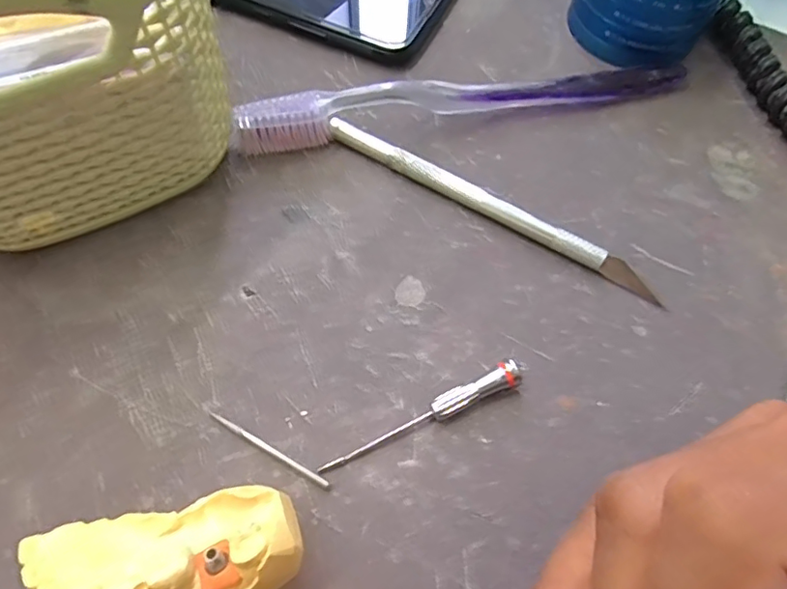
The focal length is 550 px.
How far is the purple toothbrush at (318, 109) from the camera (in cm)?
22.0
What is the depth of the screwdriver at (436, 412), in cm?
16.7
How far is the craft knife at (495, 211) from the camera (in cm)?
20.3
